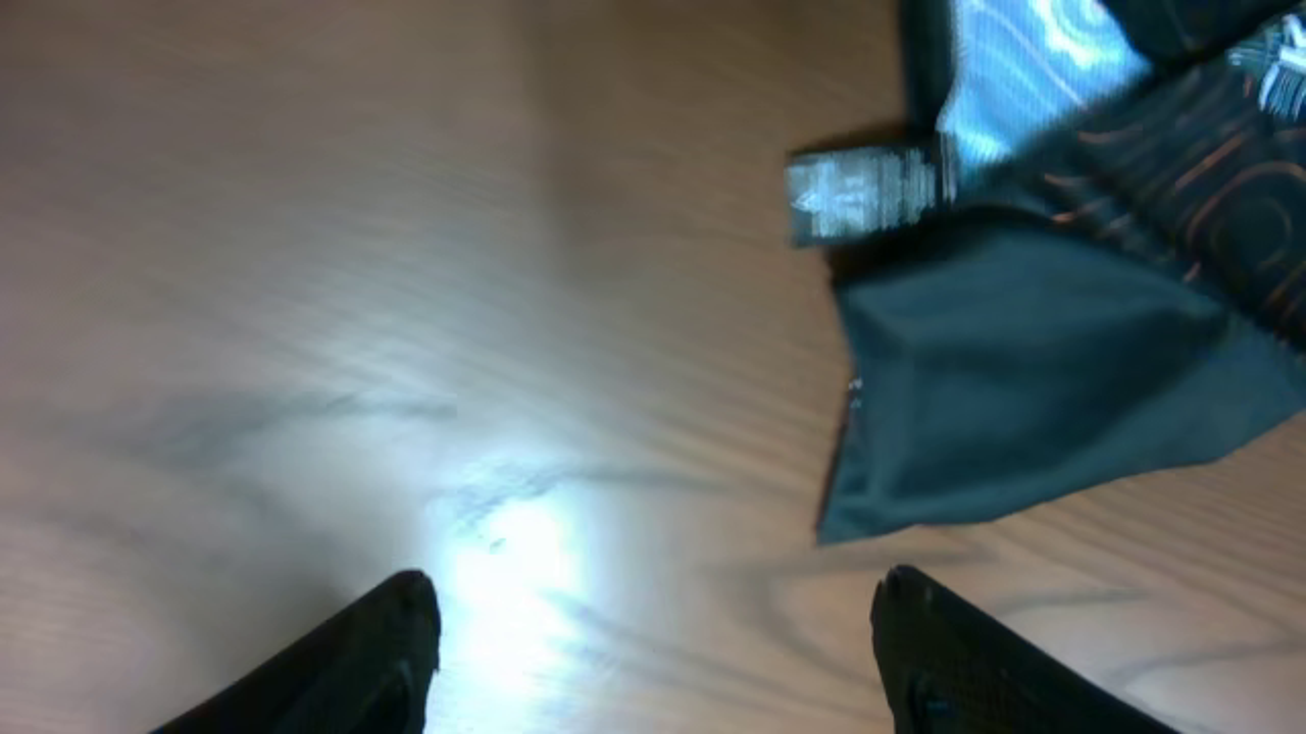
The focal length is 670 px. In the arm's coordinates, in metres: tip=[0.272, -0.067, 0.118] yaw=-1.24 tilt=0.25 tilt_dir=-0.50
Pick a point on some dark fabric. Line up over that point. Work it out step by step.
Dark fabric: pixel (1076, 325)
Spot straight below the gripper: (582, 356)
Gap right in the image ≈ 0.180 m
Gap up in the image ≈ 0.007 m
Image right, in the arm's axes = (cos(yaw), sin(yaw)) = (cos(-1.24), sin(-1.24)) = (0.325, -0.946)
Image up, in the arm's axes = (-sin(yaw), cos(yaw)) = (0.946, 0.325)
Move = gap right * image right + gap up * image up = 0.180 * (0.325, -0.946) + 0.007 * (0.946, 0.325) = (0.065, -0.168) m
Goal = tip + move = (0.272, -0.067) + (0.065, -0.168) = (0.337, -0.235) m
Length of the move = sqrt(0.065^2 + (-0.168)^2) = 0.180 m
Lined up before the move (within 0.02 m)? 0.180 >= 0.02, so no
